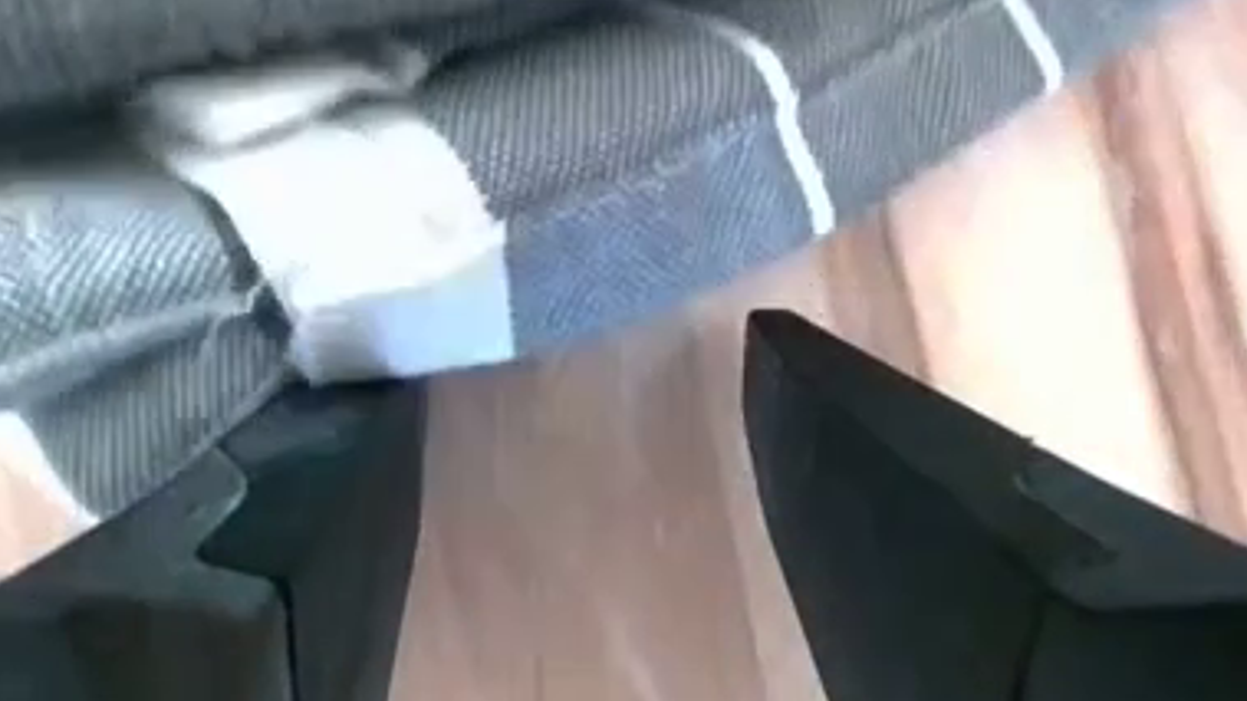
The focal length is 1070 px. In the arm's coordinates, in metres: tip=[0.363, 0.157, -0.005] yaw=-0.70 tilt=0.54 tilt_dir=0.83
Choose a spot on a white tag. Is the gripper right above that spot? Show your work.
White tag: at (380, 261)
Going straight down, the gripper lands at: (596, 380)
Offset right in the picture ≈ -0.021 m
Offset up in the picture ≈ 0.009 m
Picture right, in the arm's axes = (cos(yaw), sin(yaw)) = (cos(-0.70), sin(-0.70)) = (0.765, -0.644)
Picture up, in the arm's axes = (-sin(yaw), cos(yaw)) = (0.644, 0.765)
Move = offset right × picture right + offset up × picture up = -0.021 × (0.765, -0.644) + 0.009 × (0.644, 0.765) = (-0.010, 0.020) m
New position = tip + move = (0.363, 0.157) + (-0.010, 0.020) = (0.353, 0.177) m
Length of the move = √((-0.010)² + 0.020²) = 0.022 m
Lined up (within 0.02 m)? 0.022 ≥ 0.02, so no
